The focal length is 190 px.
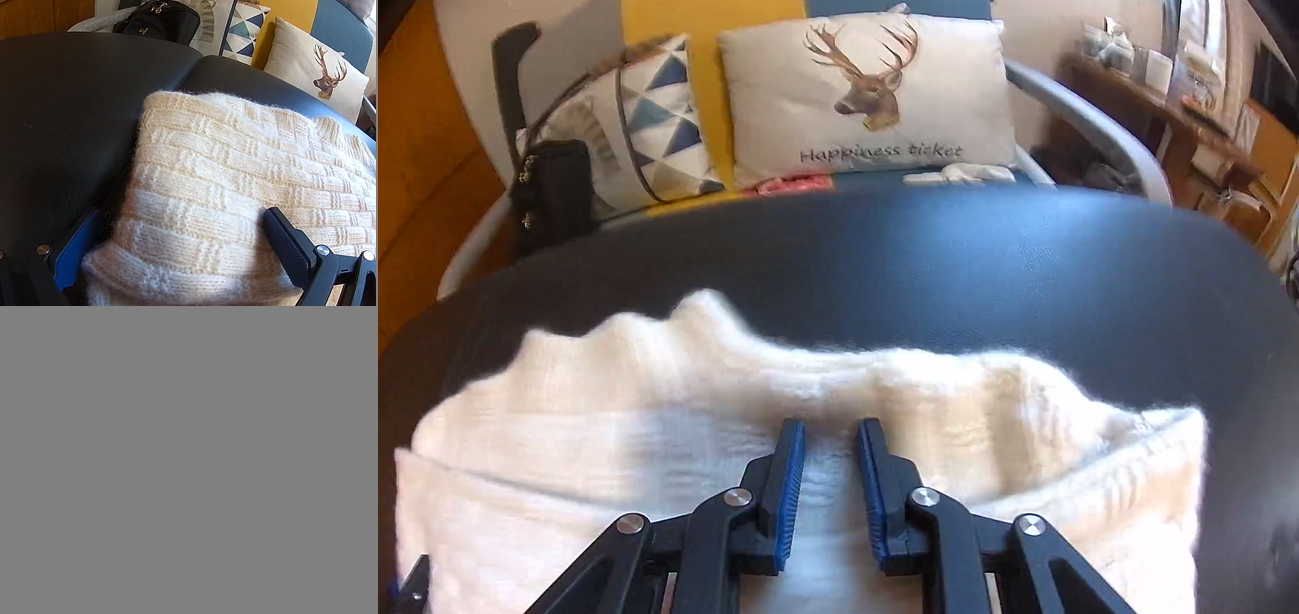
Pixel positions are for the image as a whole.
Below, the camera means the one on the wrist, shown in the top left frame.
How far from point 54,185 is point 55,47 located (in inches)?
12.93

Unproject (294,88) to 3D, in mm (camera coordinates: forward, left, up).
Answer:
(295, -195, 117)

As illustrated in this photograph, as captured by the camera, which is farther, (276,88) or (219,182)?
(276,88)

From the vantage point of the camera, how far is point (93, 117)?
0.542 ft

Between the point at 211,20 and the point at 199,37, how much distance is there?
82mm

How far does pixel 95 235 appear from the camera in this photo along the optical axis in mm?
94

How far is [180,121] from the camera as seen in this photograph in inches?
4.89

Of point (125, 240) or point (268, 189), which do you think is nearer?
point (125, 240)

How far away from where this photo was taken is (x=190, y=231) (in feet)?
0.282

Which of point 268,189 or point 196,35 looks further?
point 196,35

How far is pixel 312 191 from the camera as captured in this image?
12.6 cm

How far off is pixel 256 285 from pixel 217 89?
0.713 ft

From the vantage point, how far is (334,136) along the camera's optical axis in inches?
7.11

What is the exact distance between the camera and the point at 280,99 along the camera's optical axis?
9.96 inches

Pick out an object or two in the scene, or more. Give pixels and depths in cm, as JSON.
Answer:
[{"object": "cream knitted sweater", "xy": [232, 171], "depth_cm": 11.9}, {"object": "black bag", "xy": [161, 23], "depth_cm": 53.8}]

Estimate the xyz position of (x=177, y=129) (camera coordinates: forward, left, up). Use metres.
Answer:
(0.120, 0.007, 0.015)

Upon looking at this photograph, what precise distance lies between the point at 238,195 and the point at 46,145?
16.1 cm

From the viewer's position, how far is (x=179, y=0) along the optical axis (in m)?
0.558
